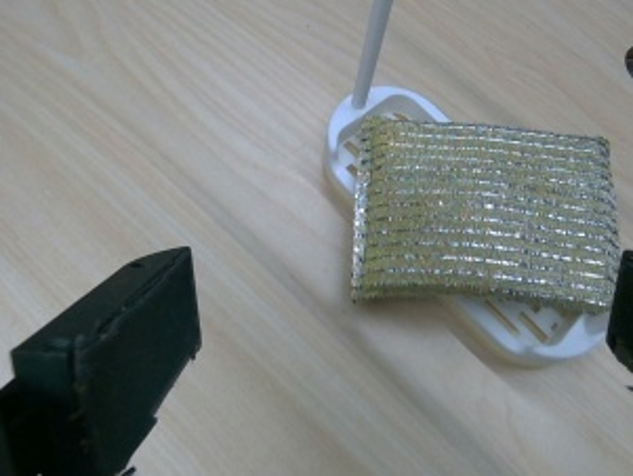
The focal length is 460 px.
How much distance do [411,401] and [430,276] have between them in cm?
5.8

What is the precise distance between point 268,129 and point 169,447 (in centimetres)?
16.1

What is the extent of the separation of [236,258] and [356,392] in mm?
84

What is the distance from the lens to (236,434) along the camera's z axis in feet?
0.64

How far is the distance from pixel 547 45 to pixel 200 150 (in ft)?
0.79

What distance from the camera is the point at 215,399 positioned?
199 mm

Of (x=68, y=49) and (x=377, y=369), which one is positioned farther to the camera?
(x=68, y=49)

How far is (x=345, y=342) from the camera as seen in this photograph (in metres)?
0.21

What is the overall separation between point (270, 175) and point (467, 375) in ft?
0.46

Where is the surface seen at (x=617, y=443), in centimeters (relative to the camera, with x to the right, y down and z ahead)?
(14.1, 9.6, 19.9)

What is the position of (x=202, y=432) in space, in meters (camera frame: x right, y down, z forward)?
(-0.047, 0.081, 0.194)

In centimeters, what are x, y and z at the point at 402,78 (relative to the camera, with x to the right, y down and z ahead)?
(5.3, -9.7, 27.5)

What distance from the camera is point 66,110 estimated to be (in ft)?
0.83

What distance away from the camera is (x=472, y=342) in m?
0.21

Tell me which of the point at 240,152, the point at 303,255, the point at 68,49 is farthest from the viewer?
the point at 68,49

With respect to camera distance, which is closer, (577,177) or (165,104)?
(577,177)

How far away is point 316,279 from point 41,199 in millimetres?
138

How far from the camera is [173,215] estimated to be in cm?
23.1

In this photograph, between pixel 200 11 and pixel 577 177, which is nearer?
pixel 577 177

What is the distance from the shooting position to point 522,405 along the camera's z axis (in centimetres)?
20.3

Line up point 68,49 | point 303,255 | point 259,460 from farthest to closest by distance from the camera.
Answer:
point 68,49 > point 303,255 > point 259,460

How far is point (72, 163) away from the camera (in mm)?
241

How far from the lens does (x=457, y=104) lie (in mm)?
271
